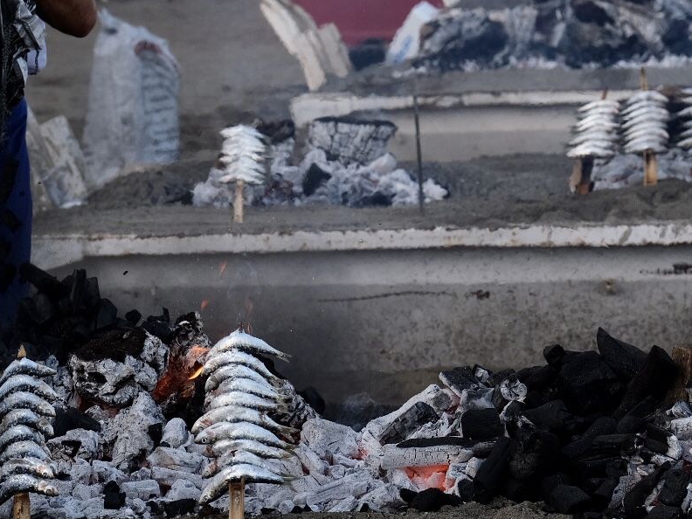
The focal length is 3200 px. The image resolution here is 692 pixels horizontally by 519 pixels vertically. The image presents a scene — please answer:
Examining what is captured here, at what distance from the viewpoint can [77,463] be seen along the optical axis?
7540 mm

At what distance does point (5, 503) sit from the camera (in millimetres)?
7146

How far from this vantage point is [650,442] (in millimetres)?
7164

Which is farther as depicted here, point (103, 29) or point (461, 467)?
point (103, 29)

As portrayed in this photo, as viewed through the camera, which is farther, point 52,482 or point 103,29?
point 103,29

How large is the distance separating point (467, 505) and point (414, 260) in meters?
3.52

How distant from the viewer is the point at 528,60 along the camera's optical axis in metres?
18.7

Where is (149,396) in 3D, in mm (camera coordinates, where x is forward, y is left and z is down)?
(8247, 506, 353)

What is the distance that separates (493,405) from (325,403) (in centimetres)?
132

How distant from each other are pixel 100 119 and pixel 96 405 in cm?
701

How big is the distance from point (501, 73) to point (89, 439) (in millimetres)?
9555

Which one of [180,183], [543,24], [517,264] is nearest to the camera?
[517,264]

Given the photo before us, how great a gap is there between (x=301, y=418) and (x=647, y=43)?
10654mm

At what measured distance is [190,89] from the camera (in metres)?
24.3

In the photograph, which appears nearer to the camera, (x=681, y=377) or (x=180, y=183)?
(x=681, y=377)

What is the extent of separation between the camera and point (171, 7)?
34248 millimetres

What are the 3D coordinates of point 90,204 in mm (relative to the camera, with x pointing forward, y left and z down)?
(12635, 1010, -216)

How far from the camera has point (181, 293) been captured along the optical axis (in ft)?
34.9

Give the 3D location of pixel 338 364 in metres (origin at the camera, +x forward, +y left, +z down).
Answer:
(10.62, 0.02, 0.35)

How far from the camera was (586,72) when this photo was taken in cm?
1679

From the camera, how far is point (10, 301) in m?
9.08

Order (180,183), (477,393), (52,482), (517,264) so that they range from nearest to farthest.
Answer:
(52,482) < (477,393) < (517,264) < (180,183)

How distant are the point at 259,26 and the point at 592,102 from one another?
17.8m
